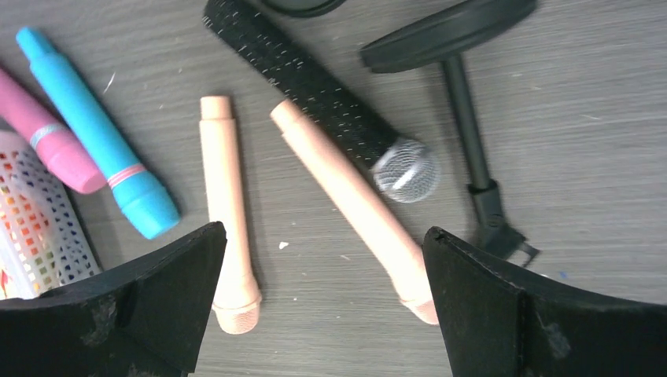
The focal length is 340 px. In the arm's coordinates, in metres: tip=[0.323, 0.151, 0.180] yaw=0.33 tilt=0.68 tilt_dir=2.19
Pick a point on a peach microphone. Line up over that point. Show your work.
Peach microphone: at (237, 298)
Spot straight below the gripper: (364, 175)
Offset right in the picture ≈ -0.119 m
Offset up in the picture ≈ -0.123 m
Picture right, in the arm's axes = (cos(yaw), sin(yaw)) = (cos(0.33), sin(0.33)) = (0.946, 0.324)
Picture up, in the arm's axes = (-sin(yaw), cos(yaw)) = (-0.324, 0.946)
Move = offset right · picture right + offset up · picture up = -0.119 · (0.946, 0.324) + (-0.123) · (-0.324, 0.946) = (-0.073, -0.155) m
New position = tip + move = (0.323, 0.151) + (-0.073, -0.155) = (0.250, -0.004) m
Distance to move = √((-0.073)² + (-0.155)²) = 0.171 m
Lined up before the move (within 0.02 m)? 0.171 ≥ 0.02, so no
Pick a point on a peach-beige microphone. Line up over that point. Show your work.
Peach-beige microphone: at (392, 245)
Spot straight below the gripper: (364, 175)
Offset right in the picture ≈ 0.026 m
Offset up in the picture ≈ -0.056 m
Picture right, in the arm's axes = (cos(yaw), sin(yaw)) = (cos(0.33), sin(0.33)) = (0.946, 0.324)
Picture up, in the arm's axes = (-sin(yaw), cos(yaw)) = (-0.324, 0.946)
Move = offset right · picture right + offset up · picture up = 0.026 · (0.946, 0.324) + (-0.056) · (-0.324, 0.946) = (0.043, -0.045) m
New position = tip + move = (0.323, 0.151) + (0.043, -0.045) = (0.366, 0.106) m
Distance to move = √(0.043² + (-0.045)²) = 0.062 m
Lined up before the move (within 0.02 m)? 0.062 ≥ 0.02, so no
